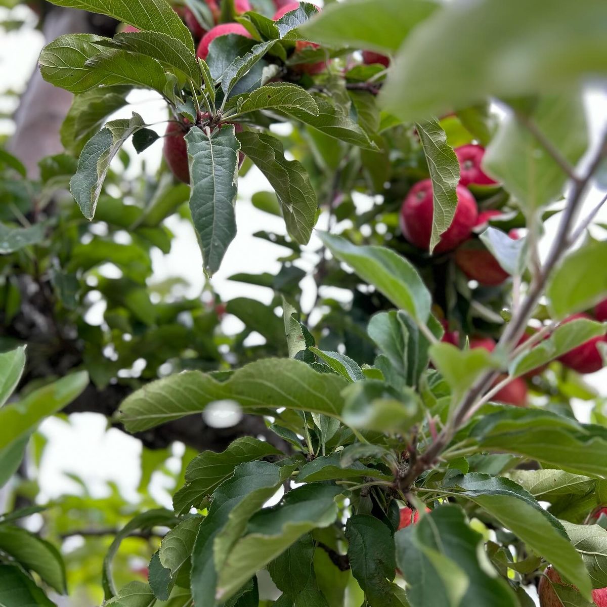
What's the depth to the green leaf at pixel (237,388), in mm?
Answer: ~463 millimetres
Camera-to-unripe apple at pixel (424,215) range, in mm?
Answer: ~770 millimetres
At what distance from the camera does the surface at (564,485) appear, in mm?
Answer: ~569 millimetres
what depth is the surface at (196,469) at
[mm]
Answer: ~524 millimetres
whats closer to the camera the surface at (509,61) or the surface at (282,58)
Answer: the surface at (509,61)
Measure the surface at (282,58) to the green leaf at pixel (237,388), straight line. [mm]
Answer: ~251 millimetres
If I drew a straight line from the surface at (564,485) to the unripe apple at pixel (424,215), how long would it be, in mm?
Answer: ~271 millimetres
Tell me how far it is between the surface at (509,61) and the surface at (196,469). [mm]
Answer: ~277 millimetres
